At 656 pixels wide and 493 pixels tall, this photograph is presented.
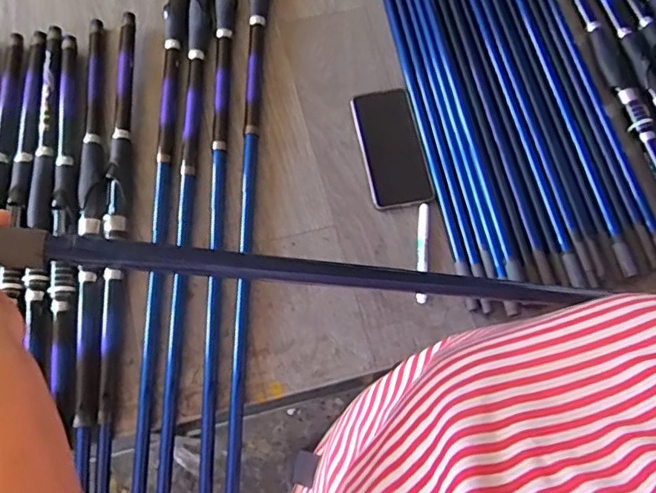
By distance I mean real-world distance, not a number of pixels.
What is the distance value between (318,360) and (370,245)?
0.489ft

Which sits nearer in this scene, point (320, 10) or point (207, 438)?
point (207, 438)

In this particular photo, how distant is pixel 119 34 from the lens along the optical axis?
738mm

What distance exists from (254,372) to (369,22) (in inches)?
19.39

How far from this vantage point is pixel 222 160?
0.69 meters

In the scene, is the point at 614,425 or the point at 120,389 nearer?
the point at 614,425

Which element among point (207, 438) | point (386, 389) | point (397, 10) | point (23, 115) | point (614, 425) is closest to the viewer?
point (614, 425)

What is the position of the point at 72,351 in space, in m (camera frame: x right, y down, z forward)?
(-0.273, 0.112, 0.595)

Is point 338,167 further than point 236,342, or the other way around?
point 338,167

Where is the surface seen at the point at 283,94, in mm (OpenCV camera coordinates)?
(-59, -198, 728)

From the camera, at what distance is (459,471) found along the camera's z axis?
23.9cm

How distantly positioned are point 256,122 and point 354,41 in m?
0.19

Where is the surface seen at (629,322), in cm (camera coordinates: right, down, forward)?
(16.6, 4.2, 30.7)

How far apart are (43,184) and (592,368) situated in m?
0.61

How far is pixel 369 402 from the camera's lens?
18.06 inches

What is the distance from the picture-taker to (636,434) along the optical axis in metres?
0.24

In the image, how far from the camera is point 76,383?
0.58 metres

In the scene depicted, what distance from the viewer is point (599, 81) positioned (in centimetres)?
74.3

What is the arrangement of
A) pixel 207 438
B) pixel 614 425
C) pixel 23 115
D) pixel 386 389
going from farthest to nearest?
pixel 23 115, pixel 207 438, pixel 386 389, pixel 614 425

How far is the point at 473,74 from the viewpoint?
28.91 inches

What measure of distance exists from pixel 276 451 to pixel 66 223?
2.834 ft

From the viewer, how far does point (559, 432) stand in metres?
0.25

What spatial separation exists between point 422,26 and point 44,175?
0.52 meters
